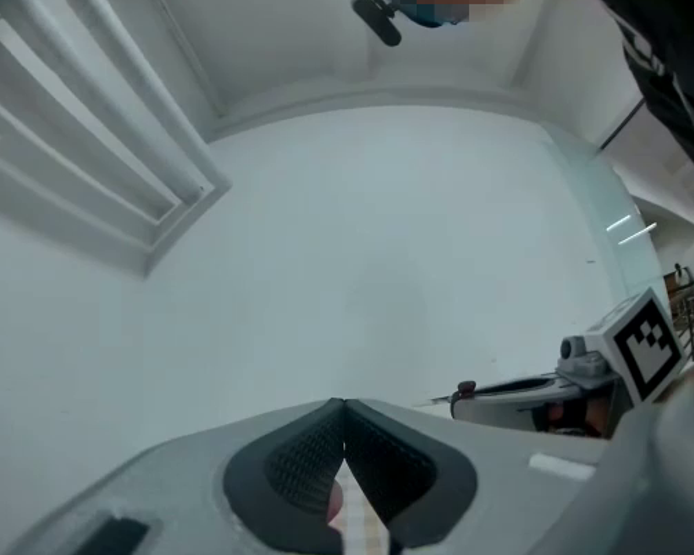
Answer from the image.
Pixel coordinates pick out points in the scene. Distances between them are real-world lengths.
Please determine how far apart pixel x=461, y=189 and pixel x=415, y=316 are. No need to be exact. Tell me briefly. Around 634 mm.
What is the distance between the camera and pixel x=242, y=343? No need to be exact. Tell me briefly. The camera is 706 mm from pixel x=242, y=343.
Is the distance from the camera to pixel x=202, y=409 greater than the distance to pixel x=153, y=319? no
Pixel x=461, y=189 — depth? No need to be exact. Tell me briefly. It's 863 mm away.
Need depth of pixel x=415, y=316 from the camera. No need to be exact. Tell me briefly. Pixel x=415, y=316 sits about 696 mm away.
